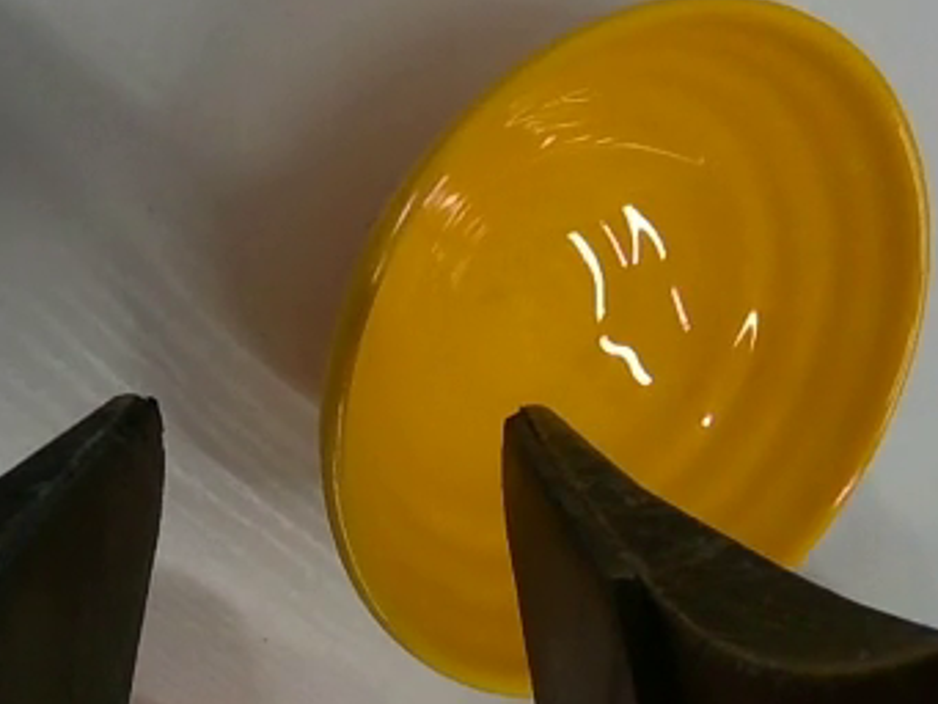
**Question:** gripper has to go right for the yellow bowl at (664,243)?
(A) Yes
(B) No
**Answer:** A

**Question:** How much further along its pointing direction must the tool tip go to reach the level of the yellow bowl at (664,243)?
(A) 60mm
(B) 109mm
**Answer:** A

